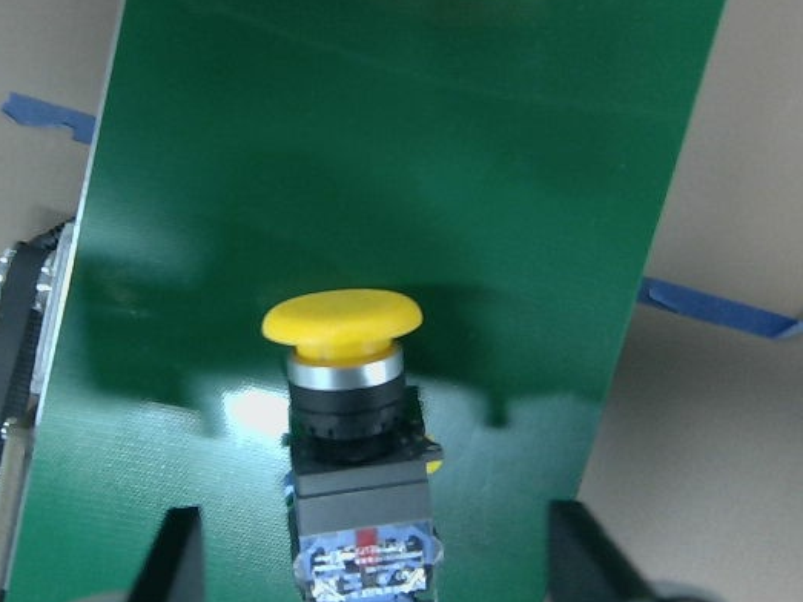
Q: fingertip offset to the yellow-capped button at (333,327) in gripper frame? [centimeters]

left: 0.8, up: 4.6 and forward: 0.6

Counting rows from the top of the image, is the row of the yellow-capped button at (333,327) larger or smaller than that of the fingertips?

smaller

